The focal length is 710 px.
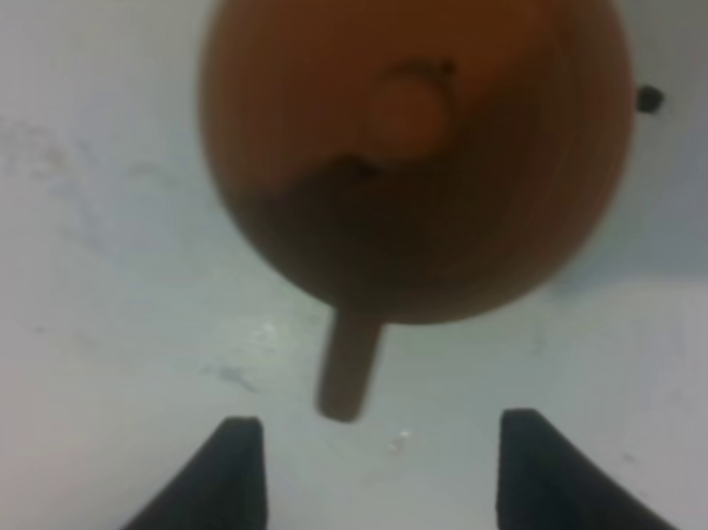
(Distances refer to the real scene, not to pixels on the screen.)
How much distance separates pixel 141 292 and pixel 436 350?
8.7 cm

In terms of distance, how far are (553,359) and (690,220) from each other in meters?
0.051

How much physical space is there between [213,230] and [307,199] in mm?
75

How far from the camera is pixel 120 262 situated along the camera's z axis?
206 mm

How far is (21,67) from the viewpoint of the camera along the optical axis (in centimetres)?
19.5

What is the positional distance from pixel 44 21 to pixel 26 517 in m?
0.151

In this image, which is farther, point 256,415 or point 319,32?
point 256,415

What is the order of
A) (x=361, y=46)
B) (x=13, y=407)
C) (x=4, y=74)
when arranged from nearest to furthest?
1. (x=361, y=46)
2. (x=4, y=74)
3. (x=13, y=407)

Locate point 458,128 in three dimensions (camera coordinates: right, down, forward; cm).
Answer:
(1.8, -2.4, 12.4)

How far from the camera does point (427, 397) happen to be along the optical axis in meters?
0.208

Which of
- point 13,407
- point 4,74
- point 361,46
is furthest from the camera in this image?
point 13,407

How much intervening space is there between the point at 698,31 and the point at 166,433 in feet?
0.599

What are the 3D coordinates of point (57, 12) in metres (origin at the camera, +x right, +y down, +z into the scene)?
(-0.078, -0.067, 0.190)

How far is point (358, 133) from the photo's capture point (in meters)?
0.125

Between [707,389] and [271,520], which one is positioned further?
[271,520]

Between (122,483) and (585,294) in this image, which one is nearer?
(585,294)

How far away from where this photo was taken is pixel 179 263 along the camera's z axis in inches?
8.04

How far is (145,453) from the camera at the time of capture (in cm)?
22.0

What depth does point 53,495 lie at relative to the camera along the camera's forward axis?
0.744ft

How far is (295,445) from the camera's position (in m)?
0.215

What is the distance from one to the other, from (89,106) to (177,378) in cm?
8.1

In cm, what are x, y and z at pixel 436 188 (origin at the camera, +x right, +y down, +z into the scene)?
(1.5, -1.4, 12.7)

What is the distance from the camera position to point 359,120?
12.4 cm
